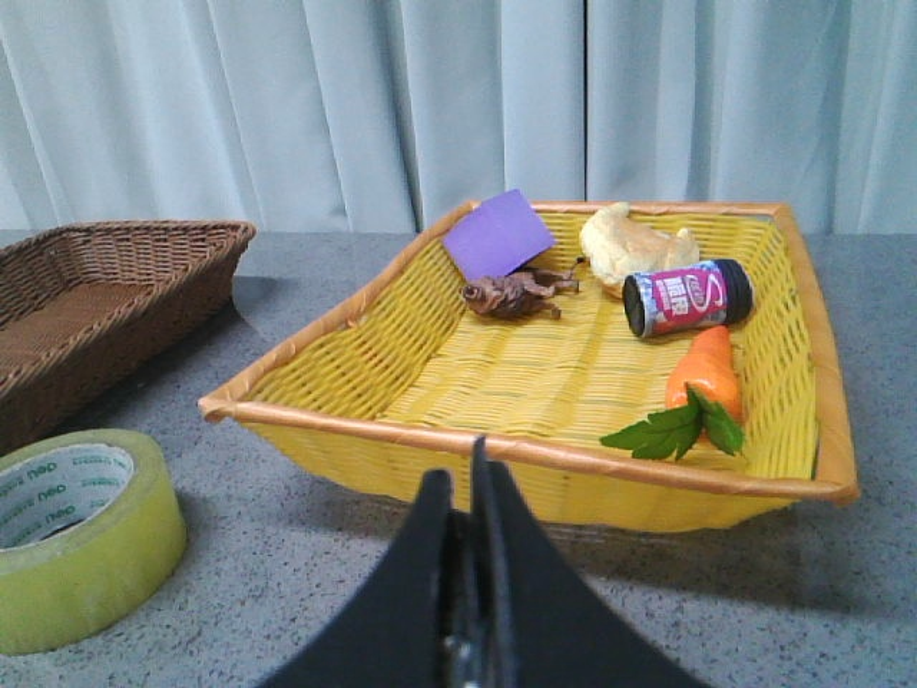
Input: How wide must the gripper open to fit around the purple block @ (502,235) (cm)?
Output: Close to 8.0 centimetres.
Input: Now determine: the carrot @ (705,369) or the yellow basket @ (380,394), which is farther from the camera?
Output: The yellow basket, by depth.
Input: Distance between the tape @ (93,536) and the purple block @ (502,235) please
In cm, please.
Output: Roughly 36.8 centimetres in a straight line.
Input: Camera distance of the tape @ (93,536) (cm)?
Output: The camera is 32.3 centimetres from the tape @ (93,536).
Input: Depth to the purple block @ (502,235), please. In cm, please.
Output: Approximately 57.8 centimetres.
